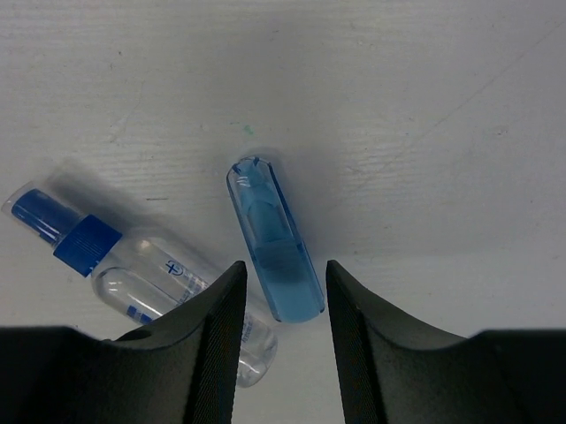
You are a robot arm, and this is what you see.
Where along the depth axis is the spot at (323, 105), counting from the camera?
a: 3.2 cm
b: 6.7 cm
c: 13.9 cm
=> c
Less than 19 cm between the lens and the blue eraser at (276, 243)?
a: Yes
b: No
=> a
Estimate the camera's range to the glue bottle at (150, 283).
a: 4.0 cm
b: 14.8 cm
c: 7.7 cm
=> b
